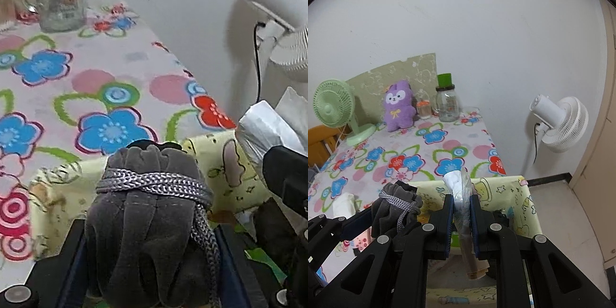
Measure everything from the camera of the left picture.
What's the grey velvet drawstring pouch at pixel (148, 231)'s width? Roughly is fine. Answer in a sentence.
The grey velvet drawstring pouch at pixel (148, 231) measures 40 mm across.
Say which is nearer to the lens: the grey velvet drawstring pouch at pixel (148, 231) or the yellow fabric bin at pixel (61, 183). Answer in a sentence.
For the grey velvet drawstring pouch at pixel (148, 231) versus the yellow fabric bin at pixel (61, 183), closer to the camera is the grey velvet drawstring pouch.
